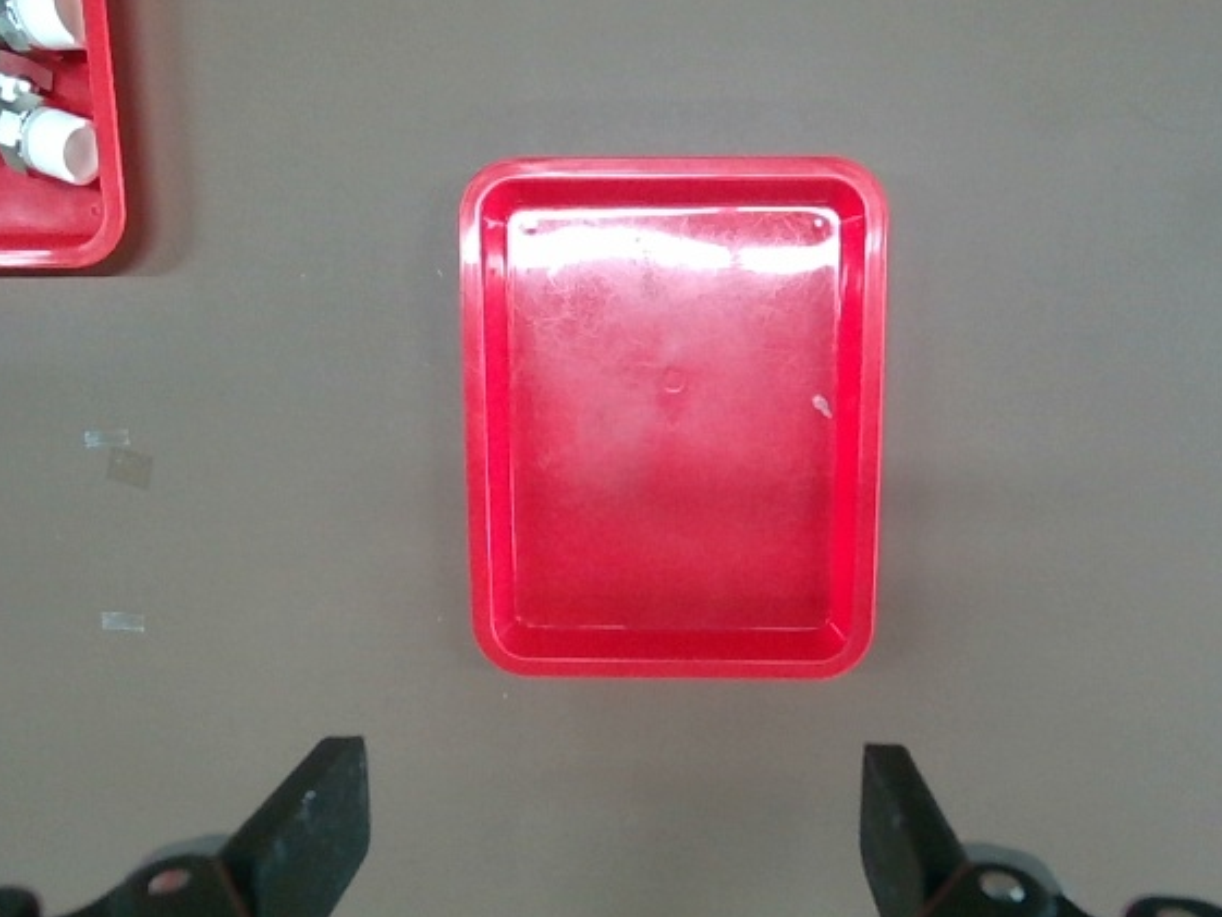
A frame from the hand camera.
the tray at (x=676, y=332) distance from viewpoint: 55.7 centimetres.
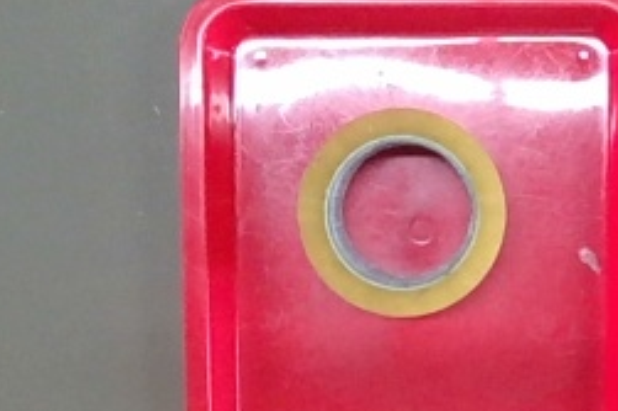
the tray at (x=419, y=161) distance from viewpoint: 55.7 centimetres.
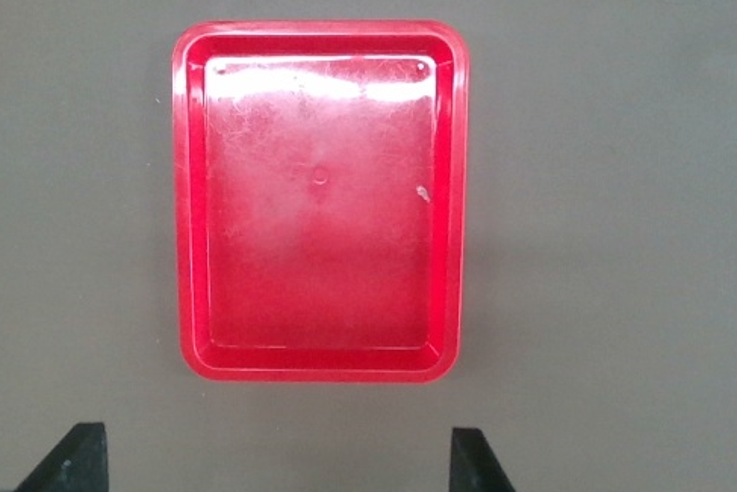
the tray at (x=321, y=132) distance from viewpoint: 55.6 centimetres.
